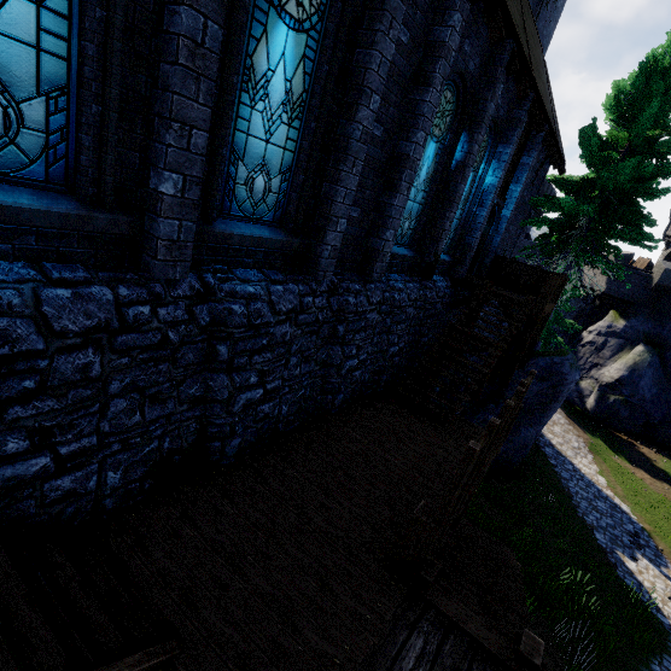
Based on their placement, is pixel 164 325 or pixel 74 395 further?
pixel 164 325

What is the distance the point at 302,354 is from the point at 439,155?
631cm

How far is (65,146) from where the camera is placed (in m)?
3.91

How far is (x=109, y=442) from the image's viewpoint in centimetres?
463

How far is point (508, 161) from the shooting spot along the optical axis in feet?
40.4

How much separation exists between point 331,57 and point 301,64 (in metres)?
0.56

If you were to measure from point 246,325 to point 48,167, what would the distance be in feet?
9.14

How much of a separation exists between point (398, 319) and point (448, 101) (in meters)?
5.13

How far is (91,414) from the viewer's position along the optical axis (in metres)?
4.39

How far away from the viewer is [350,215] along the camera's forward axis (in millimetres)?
7741

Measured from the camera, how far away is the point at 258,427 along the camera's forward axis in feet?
22.0

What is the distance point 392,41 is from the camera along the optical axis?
6.05 metres

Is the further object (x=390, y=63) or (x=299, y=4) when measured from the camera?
(x=390, y=63)

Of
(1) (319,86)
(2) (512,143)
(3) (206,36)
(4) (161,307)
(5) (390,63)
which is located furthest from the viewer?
(2) (512,143)

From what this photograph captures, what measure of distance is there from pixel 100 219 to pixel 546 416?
719 inches

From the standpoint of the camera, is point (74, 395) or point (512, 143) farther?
point (512, 143)

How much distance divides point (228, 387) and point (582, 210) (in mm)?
14717

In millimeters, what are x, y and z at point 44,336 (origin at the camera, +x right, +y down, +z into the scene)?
(-2764, 15, 3812)

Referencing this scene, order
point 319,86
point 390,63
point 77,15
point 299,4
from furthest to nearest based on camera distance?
point 390,63 → point 319,86 → point 299,4 → point 77,15

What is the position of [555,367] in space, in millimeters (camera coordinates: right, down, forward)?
(8988, 1321, 15273)

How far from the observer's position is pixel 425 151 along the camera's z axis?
909cm

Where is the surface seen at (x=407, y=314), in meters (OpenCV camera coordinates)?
(1.95, -0.55, 10.32)

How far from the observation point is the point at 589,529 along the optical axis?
50.1 ft
